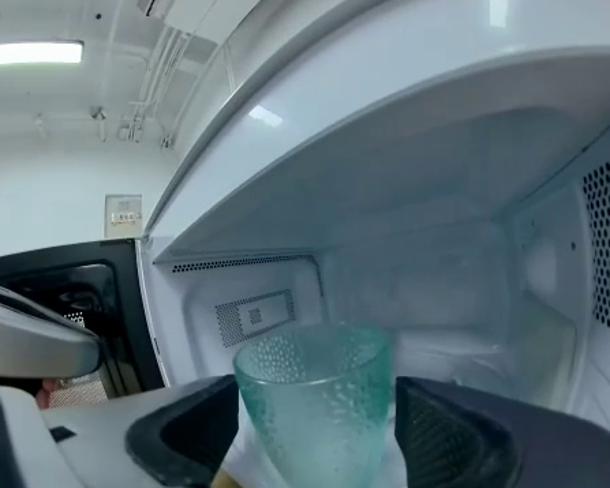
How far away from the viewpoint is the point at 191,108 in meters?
2.035

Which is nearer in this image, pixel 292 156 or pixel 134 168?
pixel 292 156

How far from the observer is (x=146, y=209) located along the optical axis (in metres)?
2.223

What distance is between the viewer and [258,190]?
2.68 inches

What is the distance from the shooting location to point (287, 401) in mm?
61

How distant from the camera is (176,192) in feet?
0.340

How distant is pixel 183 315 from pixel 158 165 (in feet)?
10.063

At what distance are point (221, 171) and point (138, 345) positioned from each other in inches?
7.36

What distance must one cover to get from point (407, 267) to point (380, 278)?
0.047 metres

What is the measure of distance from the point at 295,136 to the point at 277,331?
0.293 meters

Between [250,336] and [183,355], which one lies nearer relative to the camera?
[183,355]

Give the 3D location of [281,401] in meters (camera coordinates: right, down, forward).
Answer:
(-0.009, 0.056, 0.061)

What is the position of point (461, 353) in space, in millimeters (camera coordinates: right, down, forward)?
(201, 135, 199)

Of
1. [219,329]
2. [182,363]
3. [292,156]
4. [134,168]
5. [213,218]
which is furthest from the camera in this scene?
[134,168]

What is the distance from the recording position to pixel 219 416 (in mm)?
59

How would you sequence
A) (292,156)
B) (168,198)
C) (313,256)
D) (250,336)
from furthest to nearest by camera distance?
(313,256) → (250,336) → (168,198) → (292,156)

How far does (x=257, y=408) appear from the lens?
65 mm

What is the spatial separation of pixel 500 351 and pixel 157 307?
1.271 ft

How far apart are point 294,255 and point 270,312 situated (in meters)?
0.096

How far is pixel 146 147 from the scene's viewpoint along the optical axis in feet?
7.541

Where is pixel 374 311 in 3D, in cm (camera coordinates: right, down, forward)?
(11.5, 11.0, 31.4)

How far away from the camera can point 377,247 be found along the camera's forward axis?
30.5cm
